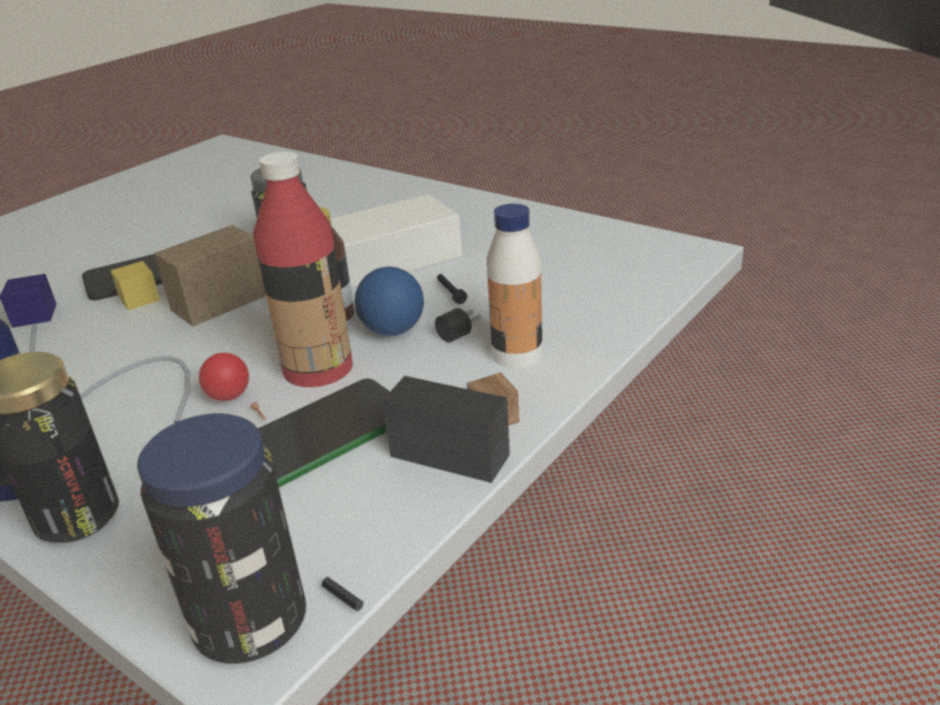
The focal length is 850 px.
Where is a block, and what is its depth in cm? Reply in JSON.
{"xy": [447, 428], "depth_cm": 62.5}
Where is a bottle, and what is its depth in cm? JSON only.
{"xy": [300, 278], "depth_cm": 70.2}
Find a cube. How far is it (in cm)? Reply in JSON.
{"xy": [135, 285], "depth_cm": 89.9}
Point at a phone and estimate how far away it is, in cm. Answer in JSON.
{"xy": [325, 429], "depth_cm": 69.2}
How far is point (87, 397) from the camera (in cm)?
76.9
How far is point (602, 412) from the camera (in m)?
1.87
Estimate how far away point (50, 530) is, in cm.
59.5
